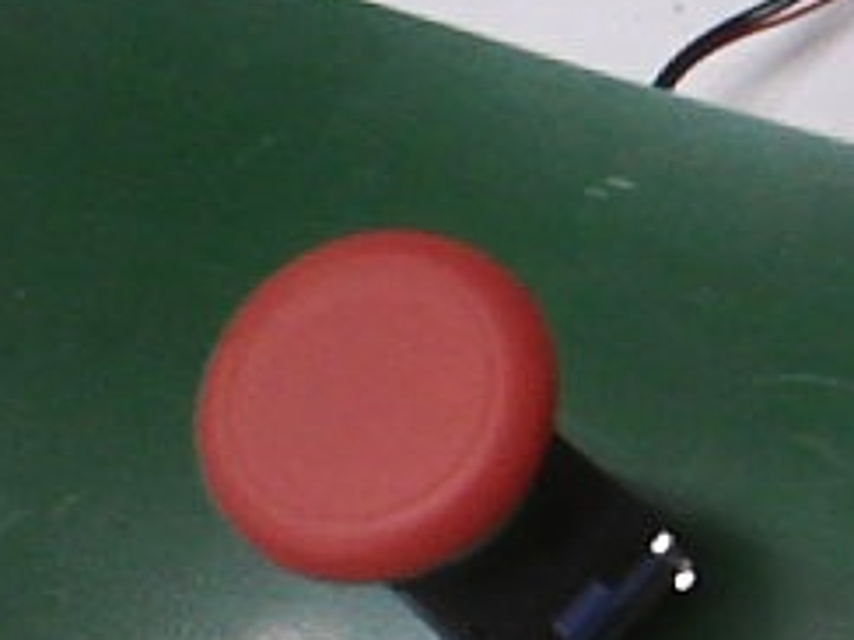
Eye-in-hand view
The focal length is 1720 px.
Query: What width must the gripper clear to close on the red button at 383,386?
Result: 34 mm wide.
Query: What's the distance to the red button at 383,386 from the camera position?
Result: It's 161 mm away.
